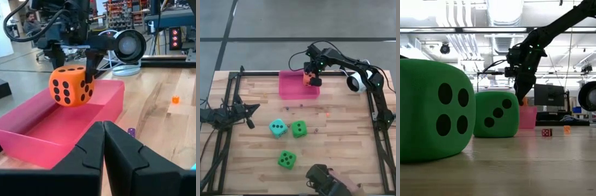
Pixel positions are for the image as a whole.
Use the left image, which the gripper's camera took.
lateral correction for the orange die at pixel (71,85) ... left
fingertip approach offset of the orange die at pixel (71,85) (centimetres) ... 29.3
